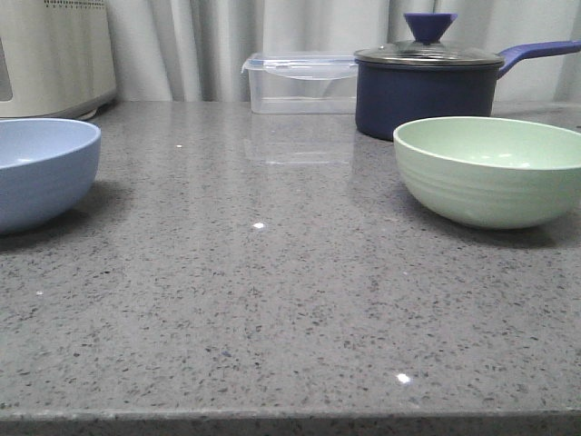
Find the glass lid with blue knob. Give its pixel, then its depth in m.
(429, 28), 0.503 m
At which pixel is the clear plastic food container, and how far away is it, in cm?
(310, 83), 81.5 cm
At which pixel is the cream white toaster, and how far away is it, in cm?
(59, 54), 52.2 cm
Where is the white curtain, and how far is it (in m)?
(167, 50), 0.789 m
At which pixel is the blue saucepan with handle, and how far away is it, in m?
(415, 78), 0.473 m
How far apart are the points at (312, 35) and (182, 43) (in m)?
0.230
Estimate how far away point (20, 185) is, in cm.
26.0
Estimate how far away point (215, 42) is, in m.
0.767
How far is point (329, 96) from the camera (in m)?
0.781
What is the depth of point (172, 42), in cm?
78.3
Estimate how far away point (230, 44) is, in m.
0.738
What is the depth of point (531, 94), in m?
0.765
